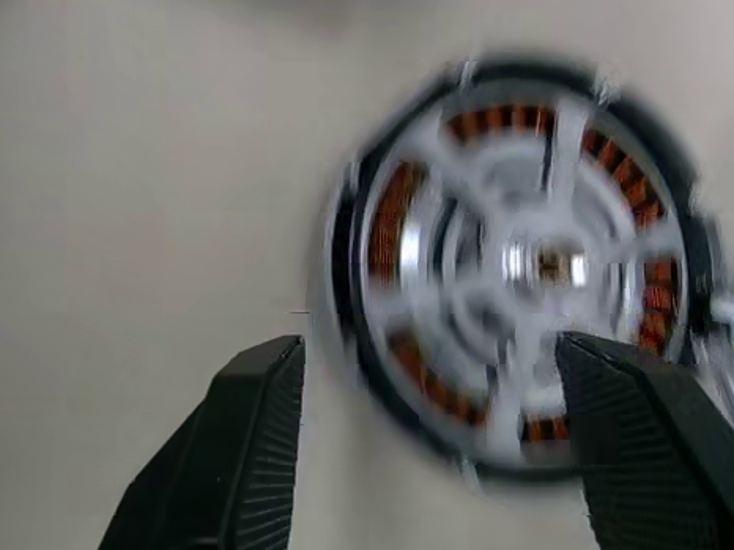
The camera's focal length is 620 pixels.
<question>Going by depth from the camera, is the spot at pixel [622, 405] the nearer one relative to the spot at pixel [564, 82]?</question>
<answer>Yes</answer>
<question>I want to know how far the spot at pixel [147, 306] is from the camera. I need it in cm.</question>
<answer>13.5 cm.</answer>
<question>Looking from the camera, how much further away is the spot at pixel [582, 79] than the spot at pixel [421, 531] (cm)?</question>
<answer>By about 2.7 cm.</answer>
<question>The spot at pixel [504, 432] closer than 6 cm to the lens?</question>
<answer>No</answer>
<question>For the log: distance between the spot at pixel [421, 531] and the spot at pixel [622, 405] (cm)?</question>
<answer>About 7.0 cm apart.</answer>
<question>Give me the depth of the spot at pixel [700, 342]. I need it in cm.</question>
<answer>Estimated at 14.3 cm.</answer>
